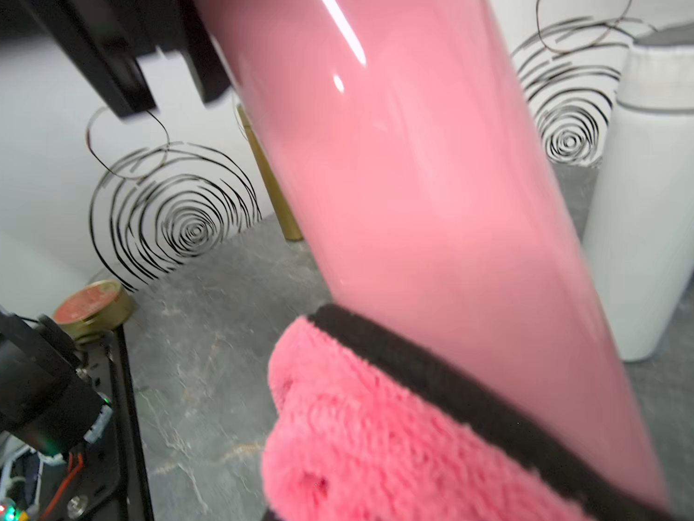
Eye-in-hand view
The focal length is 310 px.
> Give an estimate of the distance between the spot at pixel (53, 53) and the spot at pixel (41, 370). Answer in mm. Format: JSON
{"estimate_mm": 442}
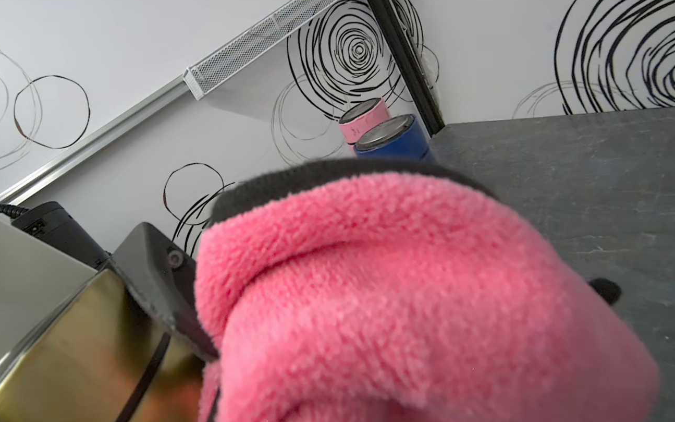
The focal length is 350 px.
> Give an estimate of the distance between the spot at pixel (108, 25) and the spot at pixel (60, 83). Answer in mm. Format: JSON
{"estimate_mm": 129}
